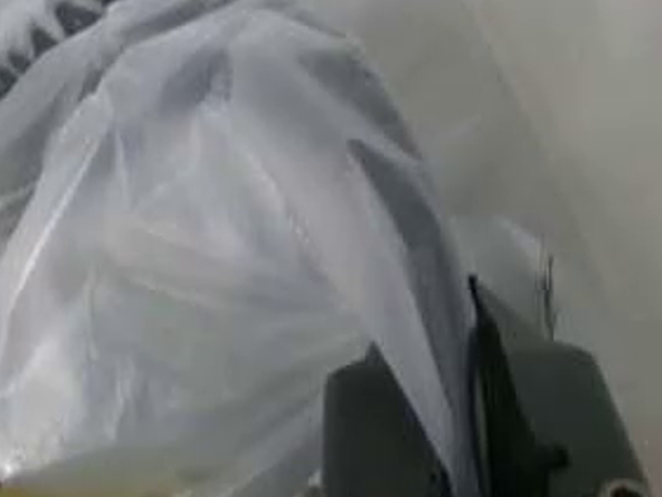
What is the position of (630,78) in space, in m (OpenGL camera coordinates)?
(0.130, 0.055, -0.331)

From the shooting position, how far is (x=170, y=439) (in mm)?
150

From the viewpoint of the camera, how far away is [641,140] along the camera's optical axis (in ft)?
1.12

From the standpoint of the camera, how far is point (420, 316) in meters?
0.11

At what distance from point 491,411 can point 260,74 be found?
5.7 cm

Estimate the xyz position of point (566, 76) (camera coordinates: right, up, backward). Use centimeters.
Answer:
(10.3, 5.6, -33.4)

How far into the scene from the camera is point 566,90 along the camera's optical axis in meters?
0.34

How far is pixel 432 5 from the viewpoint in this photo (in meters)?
0.31

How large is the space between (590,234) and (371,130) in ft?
0.86

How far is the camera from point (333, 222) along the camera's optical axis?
0.12 meters

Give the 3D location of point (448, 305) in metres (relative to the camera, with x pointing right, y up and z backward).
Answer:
(0.019, -0.007, -0.120)

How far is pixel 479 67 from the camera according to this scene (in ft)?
1.03

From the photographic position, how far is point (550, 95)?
0.34m

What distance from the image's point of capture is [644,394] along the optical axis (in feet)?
1.30
